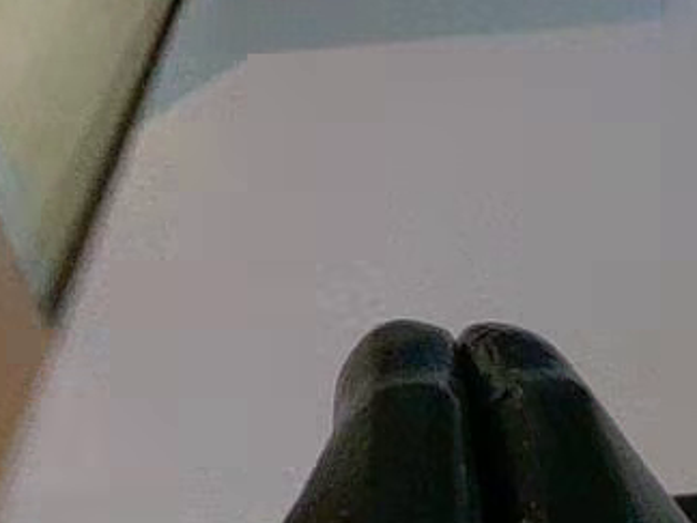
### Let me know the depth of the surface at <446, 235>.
Approximately 31.9 cm.

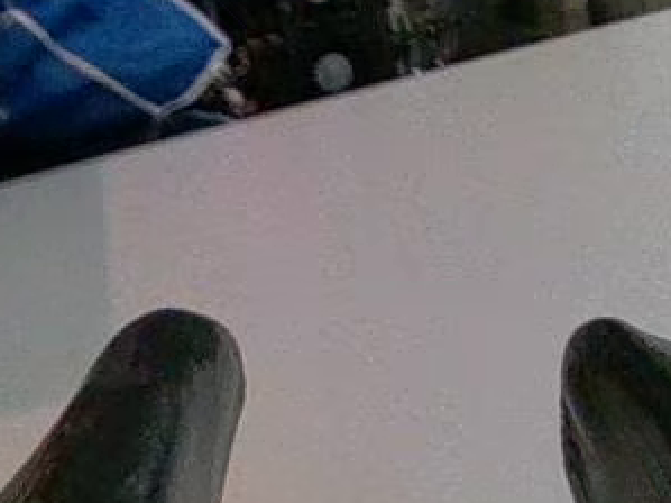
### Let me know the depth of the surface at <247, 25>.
Approximately 103.7 cm.

